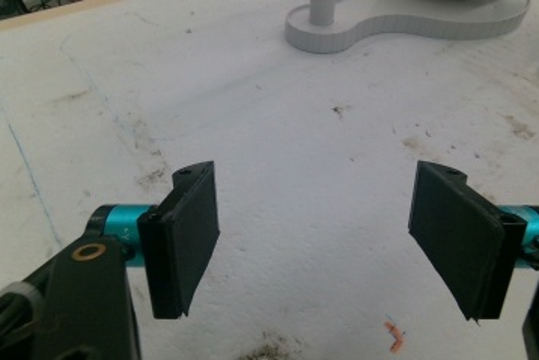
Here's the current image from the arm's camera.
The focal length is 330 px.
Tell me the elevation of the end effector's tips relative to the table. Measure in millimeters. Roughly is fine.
44 mm.
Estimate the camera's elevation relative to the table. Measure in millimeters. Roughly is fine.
134 mm.
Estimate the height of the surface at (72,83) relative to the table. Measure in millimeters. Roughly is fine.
0 mm.
